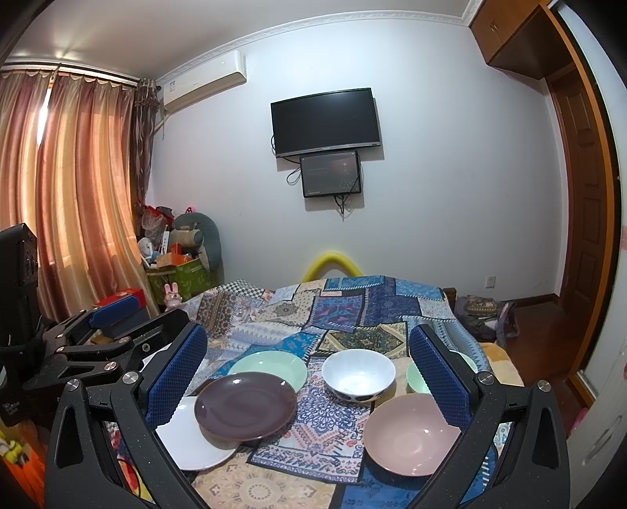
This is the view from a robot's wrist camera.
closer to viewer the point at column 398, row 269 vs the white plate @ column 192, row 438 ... white plate @ column 192, row 438
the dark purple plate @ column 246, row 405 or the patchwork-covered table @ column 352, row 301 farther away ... patchwork-covered table
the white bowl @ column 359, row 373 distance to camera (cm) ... 47
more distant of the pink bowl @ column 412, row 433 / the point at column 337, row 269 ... point at column 337, row 269
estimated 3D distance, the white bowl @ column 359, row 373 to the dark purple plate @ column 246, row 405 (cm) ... 24
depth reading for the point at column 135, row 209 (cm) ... 175
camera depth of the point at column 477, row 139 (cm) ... 127
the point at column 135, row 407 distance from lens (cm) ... 5
